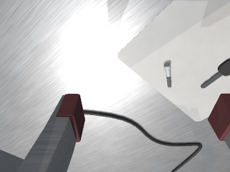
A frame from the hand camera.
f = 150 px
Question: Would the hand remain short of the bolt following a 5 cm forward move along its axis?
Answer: yes

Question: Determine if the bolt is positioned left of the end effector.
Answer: no

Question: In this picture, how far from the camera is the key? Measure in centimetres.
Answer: 21.6

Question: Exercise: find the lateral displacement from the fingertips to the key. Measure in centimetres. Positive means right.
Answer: +12.8

